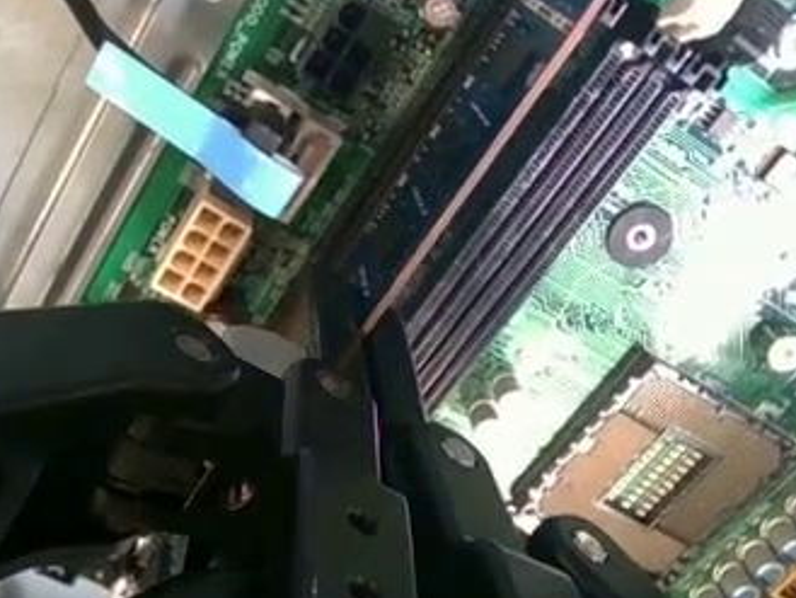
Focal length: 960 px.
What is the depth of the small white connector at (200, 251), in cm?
16.5
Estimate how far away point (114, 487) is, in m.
0.11
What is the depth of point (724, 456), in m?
0.19
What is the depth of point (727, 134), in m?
0.16
